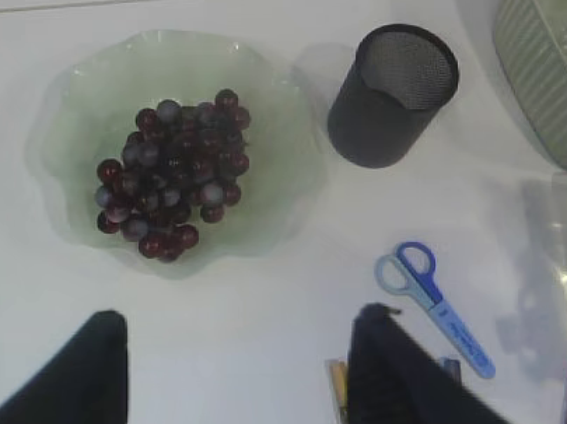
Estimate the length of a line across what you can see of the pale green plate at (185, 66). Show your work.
True size ~ 21.4 cm
Opposite edges: (56, 182), (310, 117)
Apparent size = sqrt((310 - 56)**2 + (182 - 117)**2) = 262 px
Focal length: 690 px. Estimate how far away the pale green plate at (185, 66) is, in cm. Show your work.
Depth = focal length * true size / apparent size = 690 * 21.4 / 262 = 56.4 cm
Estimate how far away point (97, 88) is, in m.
0.58
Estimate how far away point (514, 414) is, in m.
0.54
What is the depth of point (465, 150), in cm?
64.1
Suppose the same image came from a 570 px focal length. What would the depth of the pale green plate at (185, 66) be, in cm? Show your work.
Depth = focal length * true size / apparent size = 570 * 21.4 / 262 = 46.6 cm
